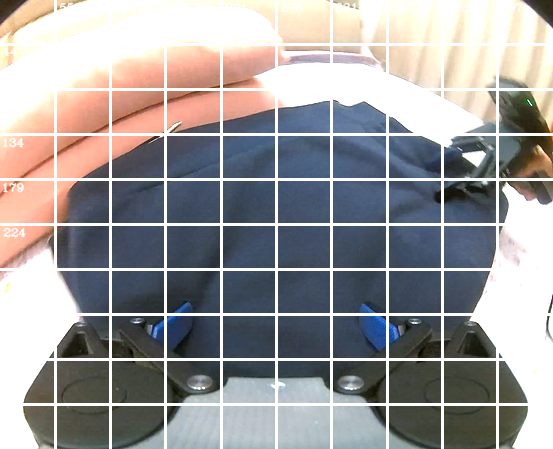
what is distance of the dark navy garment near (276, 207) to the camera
18.7 cm

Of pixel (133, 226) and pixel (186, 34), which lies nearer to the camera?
Pixel (133, 226)

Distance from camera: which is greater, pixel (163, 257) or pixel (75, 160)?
Pixel (75, 160)

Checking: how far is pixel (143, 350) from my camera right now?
7.0 cm

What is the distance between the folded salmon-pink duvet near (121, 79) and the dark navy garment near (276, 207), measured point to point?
21.3 cm

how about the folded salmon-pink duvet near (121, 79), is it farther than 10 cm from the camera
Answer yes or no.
Yes

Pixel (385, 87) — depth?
74.4 cm

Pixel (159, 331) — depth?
9.2 cm

